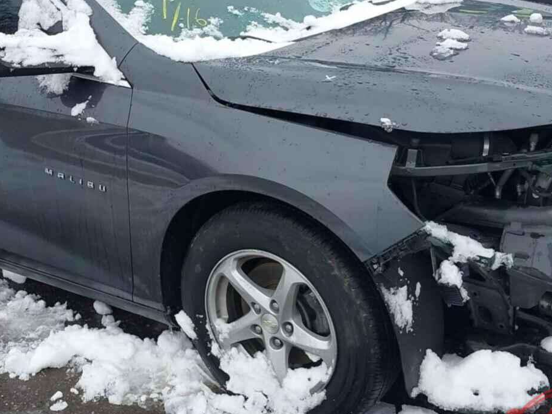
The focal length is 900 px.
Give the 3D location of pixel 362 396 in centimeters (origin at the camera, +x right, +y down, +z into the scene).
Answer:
(26, 58, 283)

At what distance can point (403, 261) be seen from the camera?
2.68 meters

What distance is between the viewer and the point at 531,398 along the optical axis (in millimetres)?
2811

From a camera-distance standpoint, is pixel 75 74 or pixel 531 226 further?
pixel 75 74

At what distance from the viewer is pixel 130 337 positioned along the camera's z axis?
3.61 m

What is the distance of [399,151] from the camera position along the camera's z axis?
2.67 meters

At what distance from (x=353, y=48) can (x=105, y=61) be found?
0.87 meters

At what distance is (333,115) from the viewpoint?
2.73m

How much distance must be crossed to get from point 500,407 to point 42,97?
74.3 inches

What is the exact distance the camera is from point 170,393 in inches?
129

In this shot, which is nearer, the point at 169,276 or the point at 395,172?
the point at 395,172

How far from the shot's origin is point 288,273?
284 cm

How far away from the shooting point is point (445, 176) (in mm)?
2688

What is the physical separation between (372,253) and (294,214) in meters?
0.30

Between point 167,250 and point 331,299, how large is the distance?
0.66 m

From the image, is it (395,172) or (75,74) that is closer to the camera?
(395,172)

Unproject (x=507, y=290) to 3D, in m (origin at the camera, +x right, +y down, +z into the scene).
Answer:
(0.66, 0.24, 2.65)

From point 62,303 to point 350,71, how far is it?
5.94ft

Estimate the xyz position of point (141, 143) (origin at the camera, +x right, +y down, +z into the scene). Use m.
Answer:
(-0.45, -0.21, 3.01)

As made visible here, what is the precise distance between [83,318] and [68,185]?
0.80m

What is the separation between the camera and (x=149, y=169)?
9.88ft
